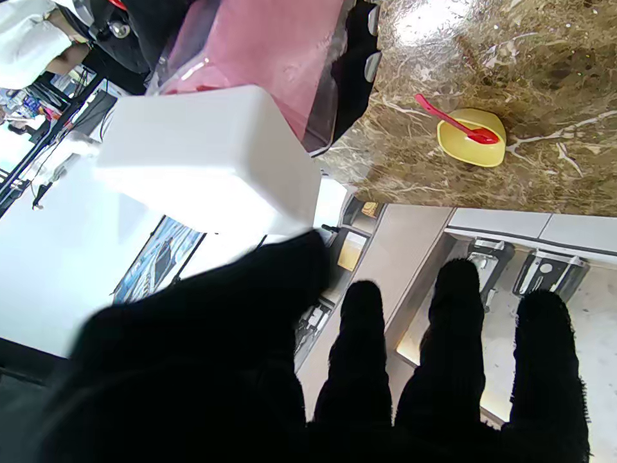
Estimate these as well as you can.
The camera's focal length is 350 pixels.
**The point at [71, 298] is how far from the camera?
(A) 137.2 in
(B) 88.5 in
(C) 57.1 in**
(A)

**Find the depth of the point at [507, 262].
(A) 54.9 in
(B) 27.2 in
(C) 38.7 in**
(B)

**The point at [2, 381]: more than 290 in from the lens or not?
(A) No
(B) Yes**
(A)

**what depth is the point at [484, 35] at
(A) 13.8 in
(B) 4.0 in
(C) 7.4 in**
(A)

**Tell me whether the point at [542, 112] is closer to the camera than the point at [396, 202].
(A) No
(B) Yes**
(B)

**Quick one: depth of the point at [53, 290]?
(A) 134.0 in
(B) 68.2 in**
(A)

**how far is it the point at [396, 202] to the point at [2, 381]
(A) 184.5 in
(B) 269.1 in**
(A)

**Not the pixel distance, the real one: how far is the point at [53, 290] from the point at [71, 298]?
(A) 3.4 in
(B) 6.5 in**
(B)

